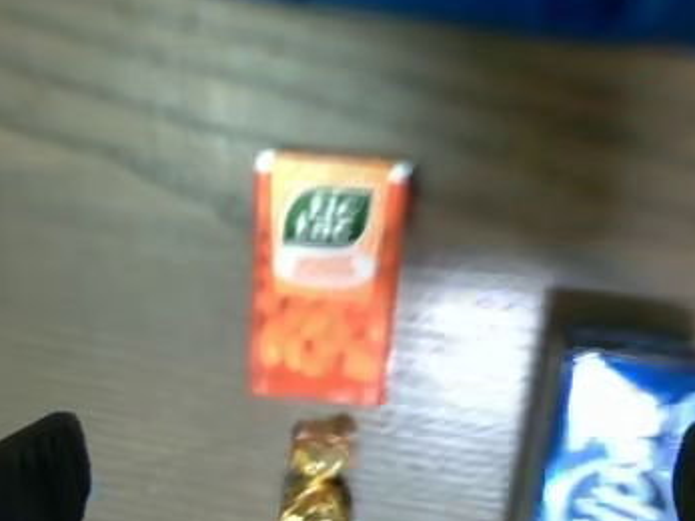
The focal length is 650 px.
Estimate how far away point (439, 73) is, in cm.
16.8
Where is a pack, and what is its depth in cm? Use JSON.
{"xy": [601, 459], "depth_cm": 15.7}
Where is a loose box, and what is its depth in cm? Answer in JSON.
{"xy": [323, 277], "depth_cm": 16.8}
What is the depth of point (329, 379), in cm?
17.6
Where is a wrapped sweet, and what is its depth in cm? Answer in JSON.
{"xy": [315, 505], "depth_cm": 18.6}
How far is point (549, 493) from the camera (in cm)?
16.0
